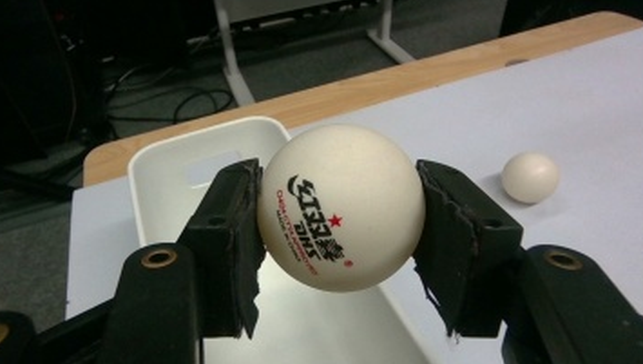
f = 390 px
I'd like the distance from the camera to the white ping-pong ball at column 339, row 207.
8.1 centimeters
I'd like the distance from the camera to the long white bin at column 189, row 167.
26.4 centimeters
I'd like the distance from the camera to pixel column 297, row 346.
24.2 centimeters
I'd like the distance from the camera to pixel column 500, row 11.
218.0 centimeters
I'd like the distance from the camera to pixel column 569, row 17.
140.6 centimeters
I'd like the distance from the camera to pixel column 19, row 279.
103.5 centimeters
